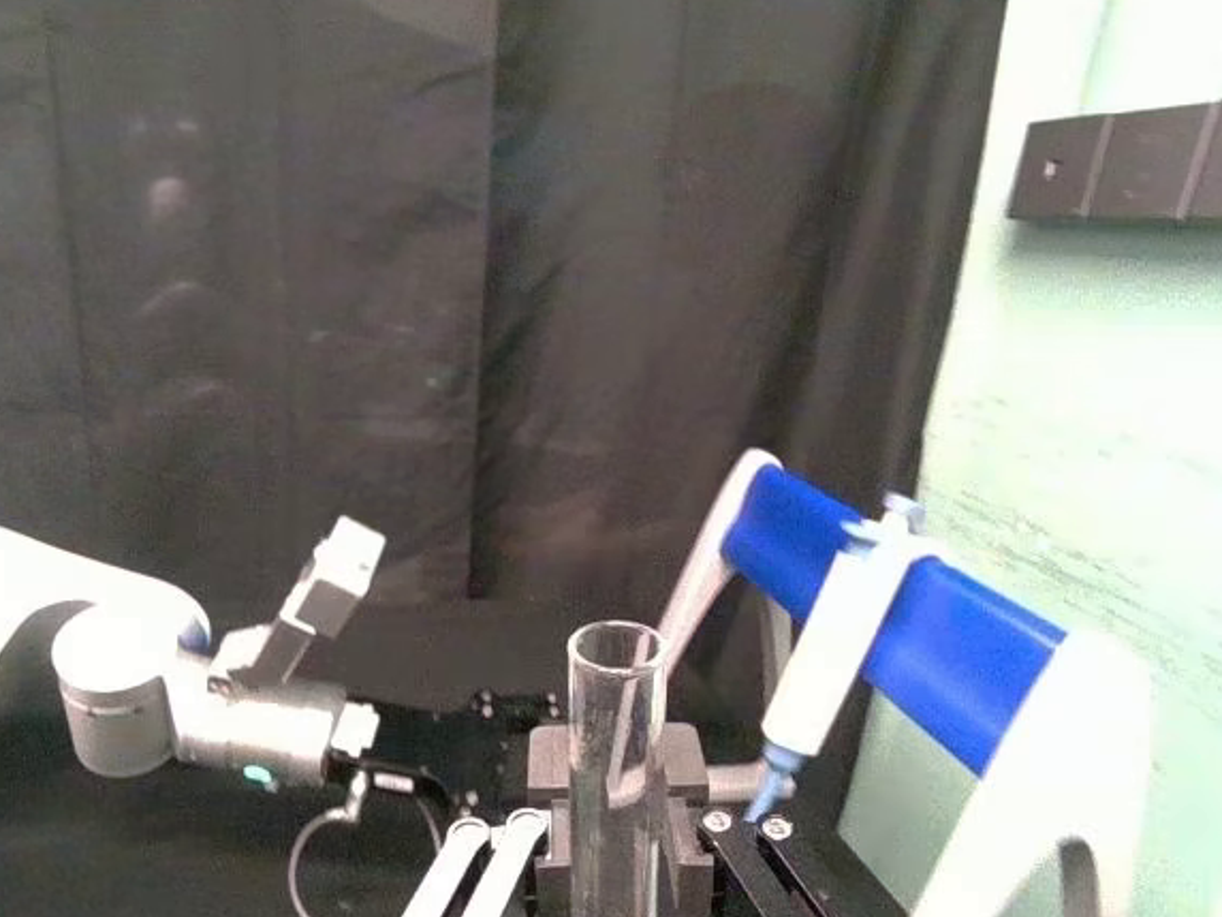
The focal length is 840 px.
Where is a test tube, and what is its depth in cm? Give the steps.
Location: (616, 653)
Endpoints: (571, 771), (663, 771)
Apparent size = 663 - 571 = 92 px
Real size ≈ 1.8 cm
Depth = focal length · real size / apparent size = 840 · 1.8 / 92 = 16.4 cm
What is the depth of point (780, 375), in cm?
92.7
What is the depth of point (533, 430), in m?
0.904
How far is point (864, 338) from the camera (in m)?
0.898
